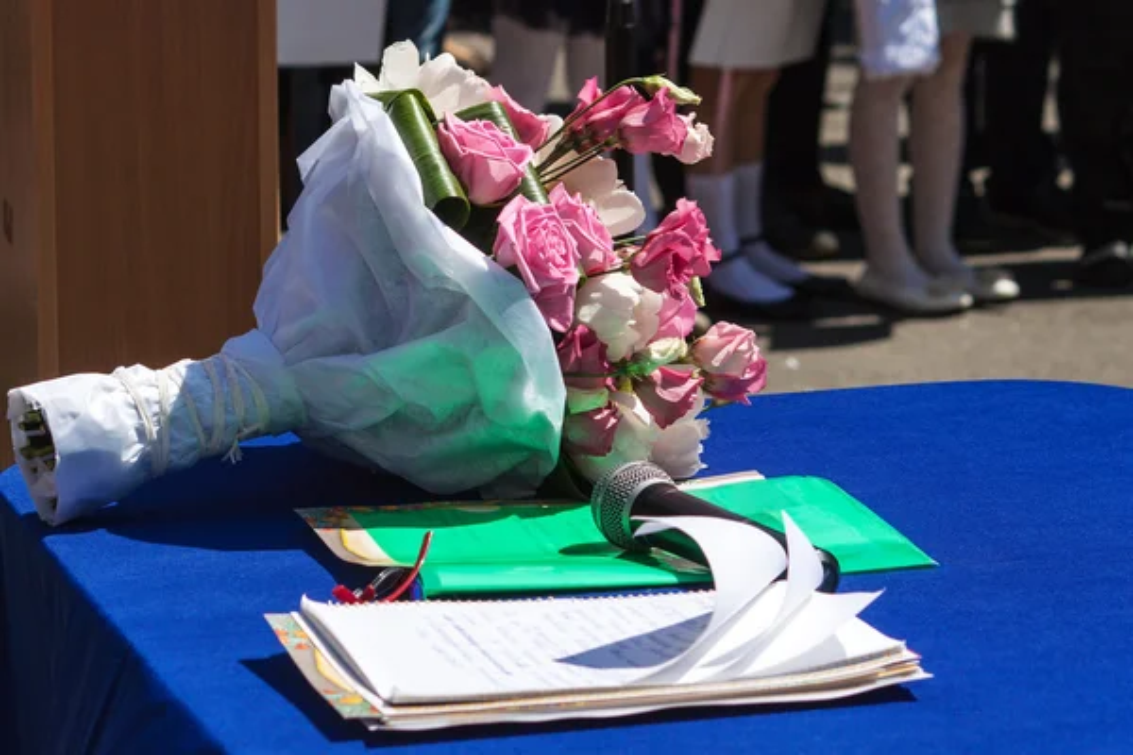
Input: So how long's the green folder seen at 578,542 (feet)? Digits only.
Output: 1.2
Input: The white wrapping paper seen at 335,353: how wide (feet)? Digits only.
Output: 0.8
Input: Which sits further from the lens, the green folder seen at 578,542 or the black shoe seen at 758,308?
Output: black shoe
